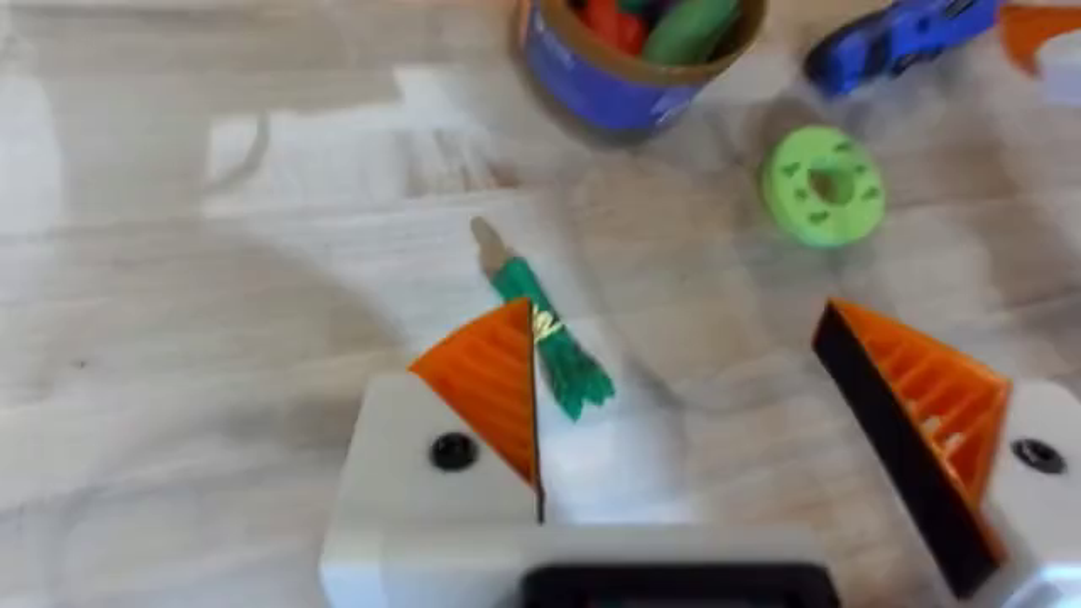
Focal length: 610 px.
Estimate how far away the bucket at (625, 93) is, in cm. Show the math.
Physical size ≈ 12.1 cm
Edges: (527, 66), (728, 66)
Size in the image = 728 − 527 = 201 px
Depth = focal length × physical size ÷ size in the image = 610 × 12.1 ÷ 201 = 36.7 cm
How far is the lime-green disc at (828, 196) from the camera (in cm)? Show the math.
Physical size ≈ 8.7 cm
Edges: (790, 133), (854, 240)
Size in the image = √((854 − 790)² + (240 − 133)²) = 125 px
Depth = focal length × physical size ÷ size in the image = 610 × 8.7 ÷ 125 = 42.5 cm
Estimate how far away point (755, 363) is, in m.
0.405
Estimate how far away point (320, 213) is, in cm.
36.3
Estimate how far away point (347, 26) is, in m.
0.402
